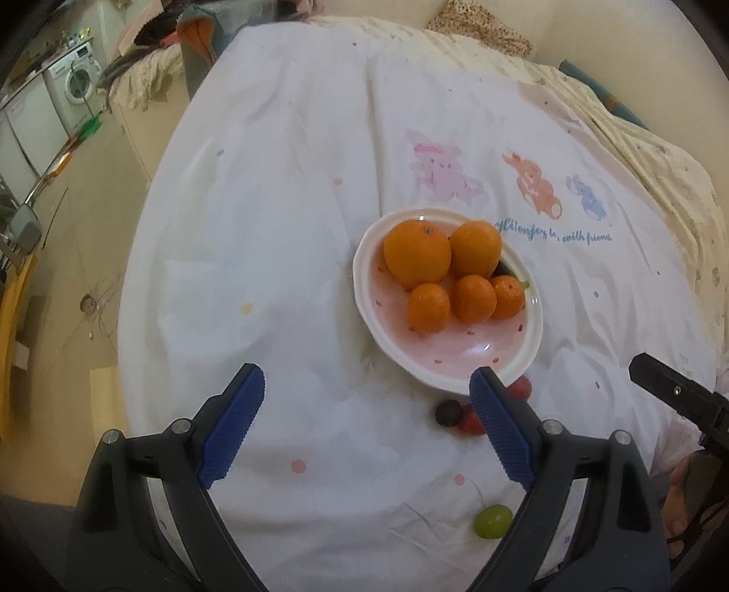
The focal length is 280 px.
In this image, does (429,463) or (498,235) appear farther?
(498,235)

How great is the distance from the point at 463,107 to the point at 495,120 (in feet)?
0.233

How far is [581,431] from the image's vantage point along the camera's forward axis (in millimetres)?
195

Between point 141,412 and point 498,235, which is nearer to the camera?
point 141,412

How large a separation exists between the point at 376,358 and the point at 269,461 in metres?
0.115

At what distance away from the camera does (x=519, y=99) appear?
1.834 feet

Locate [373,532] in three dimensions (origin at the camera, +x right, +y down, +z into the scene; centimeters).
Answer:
(0.6, 17.0, 14.4)

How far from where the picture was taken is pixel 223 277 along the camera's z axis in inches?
8.20

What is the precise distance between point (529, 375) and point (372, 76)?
544mm

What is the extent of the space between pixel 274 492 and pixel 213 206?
24.7 cm

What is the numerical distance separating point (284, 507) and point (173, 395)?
0.111 metres

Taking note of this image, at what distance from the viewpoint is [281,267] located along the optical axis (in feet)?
0.751

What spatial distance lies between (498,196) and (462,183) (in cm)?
5.4

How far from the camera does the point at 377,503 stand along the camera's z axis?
0.158 meters

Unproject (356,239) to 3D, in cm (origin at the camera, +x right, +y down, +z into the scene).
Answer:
(-0.9, -5.0, 26.5)

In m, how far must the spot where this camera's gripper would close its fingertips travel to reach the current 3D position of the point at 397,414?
0.096

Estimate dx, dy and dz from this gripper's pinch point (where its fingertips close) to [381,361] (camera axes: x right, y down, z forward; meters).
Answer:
(0.012, 0.020, 0.087)

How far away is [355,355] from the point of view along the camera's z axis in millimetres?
215

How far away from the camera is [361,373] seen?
21.1 cm

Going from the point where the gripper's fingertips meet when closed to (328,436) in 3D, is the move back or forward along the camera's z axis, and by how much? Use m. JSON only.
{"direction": "forward", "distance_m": 0.051}

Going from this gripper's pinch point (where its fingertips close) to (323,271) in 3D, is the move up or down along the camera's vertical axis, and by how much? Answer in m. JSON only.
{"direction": "up", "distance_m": 0.052}

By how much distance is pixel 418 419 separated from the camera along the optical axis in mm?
202

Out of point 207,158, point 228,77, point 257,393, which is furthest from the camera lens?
point 228,77

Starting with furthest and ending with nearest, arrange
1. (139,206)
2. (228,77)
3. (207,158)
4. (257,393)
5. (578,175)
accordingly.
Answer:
(139,206), (578,175), (228,77), (207,158), (257,393)

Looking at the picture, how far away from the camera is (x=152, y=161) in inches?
24.12

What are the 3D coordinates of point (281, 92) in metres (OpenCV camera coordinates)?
(-0.132, -0.314, 0.346)

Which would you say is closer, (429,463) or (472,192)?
(429,463)
